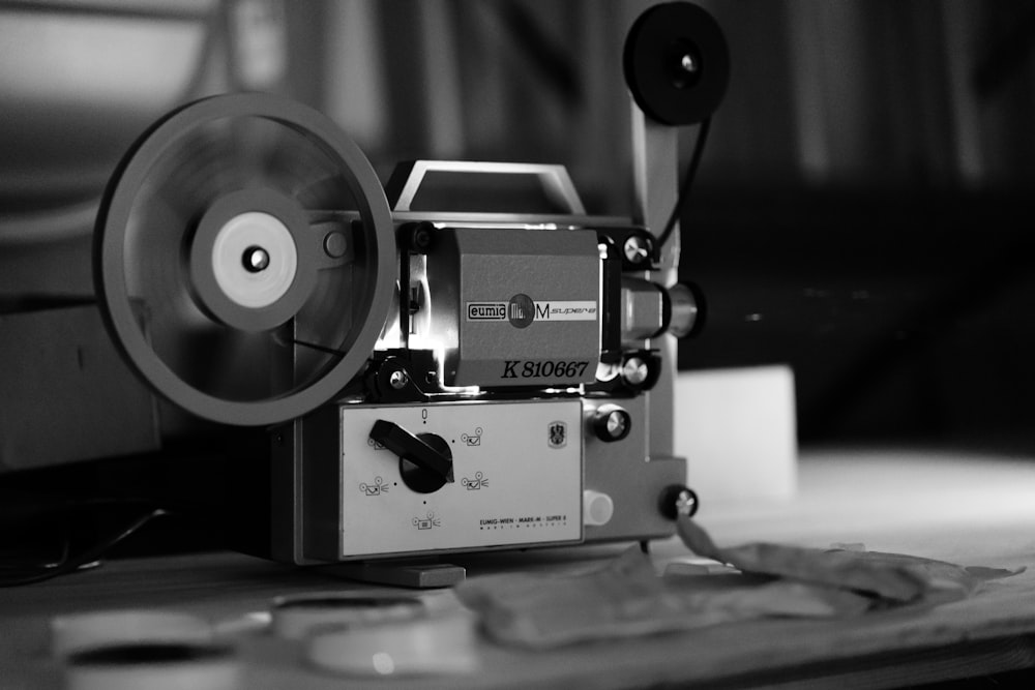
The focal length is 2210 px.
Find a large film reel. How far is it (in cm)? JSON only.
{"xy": [246, 259], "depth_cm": 114.8}
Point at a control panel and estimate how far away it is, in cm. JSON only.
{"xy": [460, 476], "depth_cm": 122.3}
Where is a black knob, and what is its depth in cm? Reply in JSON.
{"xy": [416, 456], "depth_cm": 119.9}
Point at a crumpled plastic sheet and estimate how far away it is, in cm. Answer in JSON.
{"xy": [709, 595], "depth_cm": 110.1}
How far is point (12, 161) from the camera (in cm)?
135.3
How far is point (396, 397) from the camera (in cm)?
120.7
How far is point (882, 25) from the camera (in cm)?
177.5
